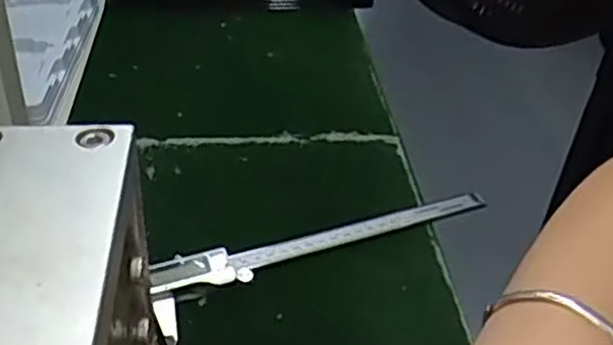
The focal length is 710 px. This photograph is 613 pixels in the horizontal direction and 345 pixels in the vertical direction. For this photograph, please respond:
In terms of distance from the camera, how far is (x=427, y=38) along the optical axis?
36.34 inches

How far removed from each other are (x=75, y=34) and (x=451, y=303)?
460mm

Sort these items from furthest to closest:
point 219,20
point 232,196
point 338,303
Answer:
point 219,20
point 232,196
point 338,303

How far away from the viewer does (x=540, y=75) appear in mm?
997

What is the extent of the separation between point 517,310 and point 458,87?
0.754m

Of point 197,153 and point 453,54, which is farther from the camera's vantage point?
point 453,54

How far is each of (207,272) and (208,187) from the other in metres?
0.128

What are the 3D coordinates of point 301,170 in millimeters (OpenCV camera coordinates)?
(-5, -2, 616)

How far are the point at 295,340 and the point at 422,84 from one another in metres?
0.624

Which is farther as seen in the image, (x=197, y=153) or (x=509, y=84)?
(x=509, y=84)

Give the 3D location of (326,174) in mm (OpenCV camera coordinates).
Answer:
(16, 2, 619)

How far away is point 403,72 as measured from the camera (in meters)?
0.990

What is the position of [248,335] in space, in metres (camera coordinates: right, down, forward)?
(-0.036, 0.103, 0.446)

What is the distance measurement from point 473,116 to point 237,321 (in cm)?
69.4

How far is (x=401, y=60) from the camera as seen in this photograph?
3.177ft

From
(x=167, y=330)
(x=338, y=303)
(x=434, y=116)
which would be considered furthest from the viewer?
(x=434, y=116)

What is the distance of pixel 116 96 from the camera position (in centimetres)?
70.2

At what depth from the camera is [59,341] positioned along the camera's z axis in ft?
0.416

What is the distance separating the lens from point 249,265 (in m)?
0.486

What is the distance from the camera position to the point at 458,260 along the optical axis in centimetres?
129.3

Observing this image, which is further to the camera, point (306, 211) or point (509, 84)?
point (509, 84)

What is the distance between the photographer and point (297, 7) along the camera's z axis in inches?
33.02

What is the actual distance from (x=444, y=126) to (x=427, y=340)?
655 millimetres
